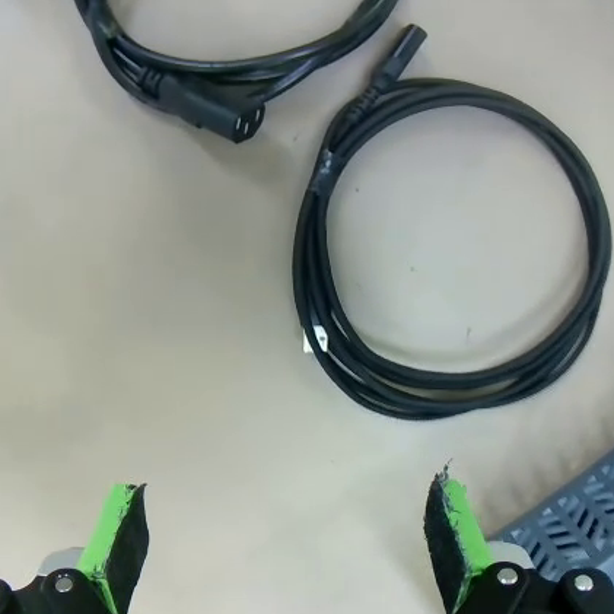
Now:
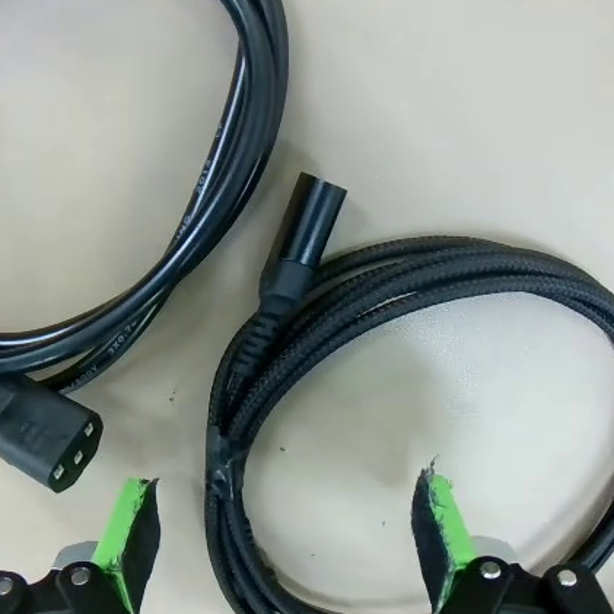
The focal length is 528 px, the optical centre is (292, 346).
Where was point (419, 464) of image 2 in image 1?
[442, 226]
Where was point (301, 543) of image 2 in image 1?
[353, 271]
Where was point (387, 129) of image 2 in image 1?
[448, 24]
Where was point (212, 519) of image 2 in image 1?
[302, 222]
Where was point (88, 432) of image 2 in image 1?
[256, 116]
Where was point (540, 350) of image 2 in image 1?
[524, 170]
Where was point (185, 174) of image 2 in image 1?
[339, 17]
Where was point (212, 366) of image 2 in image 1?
[327, 122]
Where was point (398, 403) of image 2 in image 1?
[435, 176]
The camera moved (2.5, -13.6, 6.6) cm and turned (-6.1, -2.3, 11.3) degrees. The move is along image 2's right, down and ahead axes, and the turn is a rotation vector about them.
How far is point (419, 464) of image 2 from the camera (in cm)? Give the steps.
In image 1: (442, 226)
Lens distortion: too large to triangulate
Depth by eye ≈ 16.6 cm
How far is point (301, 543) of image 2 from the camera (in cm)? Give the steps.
In image 1: (353, 271)
Lens distortion: too large to triangulate
Depth by eye ≈ 17.4 cm
